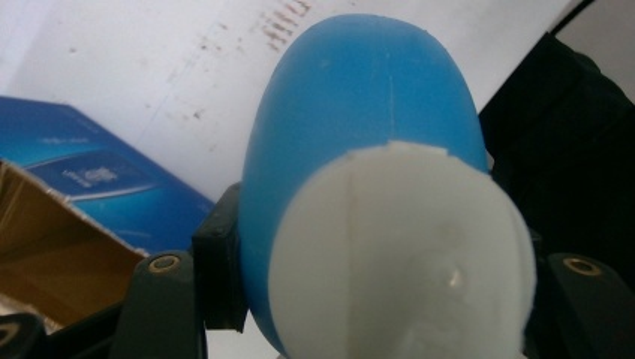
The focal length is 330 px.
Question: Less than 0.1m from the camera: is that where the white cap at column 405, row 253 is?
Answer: Yes.

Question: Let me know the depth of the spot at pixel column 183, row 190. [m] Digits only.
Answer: 0.368

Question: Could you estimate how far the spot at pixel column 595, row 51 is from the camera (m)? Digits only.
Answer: 0.998

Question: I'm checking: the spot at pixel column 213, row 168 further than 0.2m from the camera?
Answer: Yes.

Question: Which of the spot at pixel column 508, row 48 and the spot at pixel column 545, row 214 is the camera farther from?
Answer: spot at pixel column 545, row 214

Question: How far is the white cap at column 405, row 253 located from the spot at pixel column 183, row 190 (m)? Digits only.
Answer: 0.354

